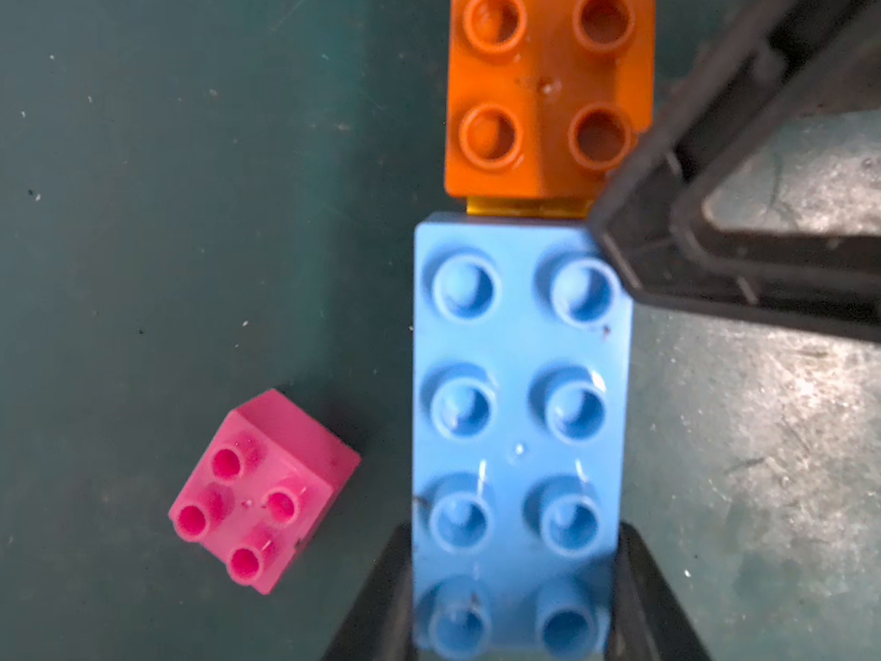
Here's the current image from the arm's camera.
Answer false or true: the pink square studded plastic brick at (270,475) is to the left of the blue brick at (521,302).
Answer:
true
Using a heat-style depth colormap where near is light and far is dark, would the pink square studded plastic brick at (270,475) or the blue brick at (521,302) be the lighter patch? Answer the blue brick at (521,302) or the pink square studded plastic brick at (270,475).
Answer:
the blue brick
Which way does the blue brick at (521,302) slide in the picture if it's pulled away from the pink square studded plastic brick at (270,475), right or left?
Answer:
right
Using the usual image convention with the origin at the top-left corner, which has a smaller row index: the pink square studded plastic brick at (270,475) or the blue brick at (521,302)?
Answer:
the blue brick
